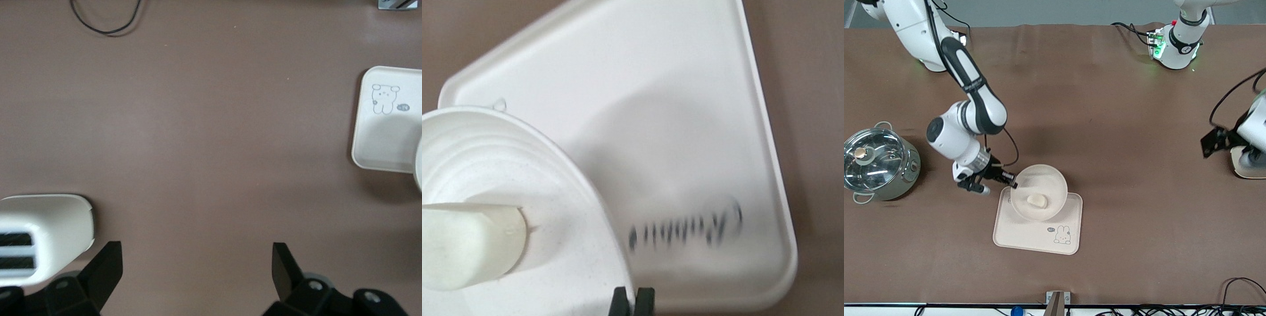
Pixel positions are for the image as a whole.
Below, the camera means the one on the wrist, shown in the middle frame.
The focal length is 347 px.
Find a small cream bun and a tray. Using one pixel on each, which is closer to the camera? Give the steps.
Small cream bun: at (458, 245), depth: about 16.4 cm
Tray: at (664, 117), depth: about 23.0 cm
Comparison: 16.4 < 23.0
Closer to the camera: small cream bun
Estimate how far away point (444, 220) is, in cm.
16.4
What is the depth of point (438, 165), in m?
0.192
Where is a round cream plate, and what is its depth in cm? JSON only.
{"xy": [548, 175], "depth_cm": 17.7}
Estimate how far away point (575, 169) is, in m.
0.140
